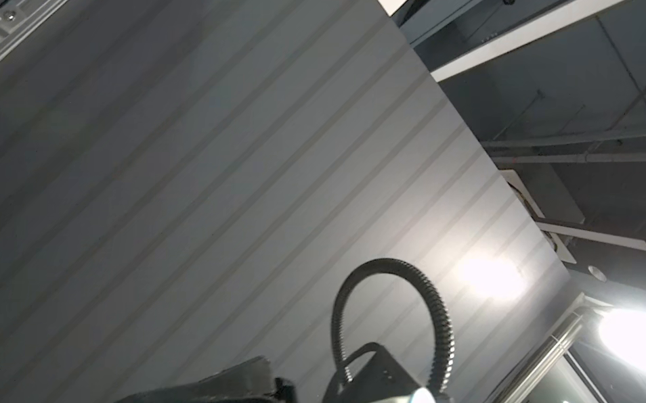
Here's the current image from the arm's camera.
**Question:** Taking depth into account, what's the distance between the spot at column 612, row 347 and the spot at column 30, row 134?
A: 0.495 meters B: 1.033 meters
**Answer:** B: 1.033 meters

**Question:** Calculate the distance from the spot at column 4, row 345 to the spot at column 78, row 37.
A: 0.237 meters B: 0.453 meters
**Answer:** B: 0.453 meters

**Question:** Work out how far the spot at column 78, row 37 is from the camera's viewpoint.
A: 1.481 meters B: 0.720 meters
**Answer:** B: 0.720 meters

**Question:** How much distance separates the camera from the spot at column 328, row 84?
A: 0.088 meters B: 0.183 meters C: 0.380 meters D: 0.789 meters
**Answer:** D: 0.789 meters

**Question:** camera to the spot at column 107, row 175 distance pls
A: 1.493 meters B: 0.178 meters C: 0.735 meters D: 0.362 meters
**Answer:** C: 0.735 meters

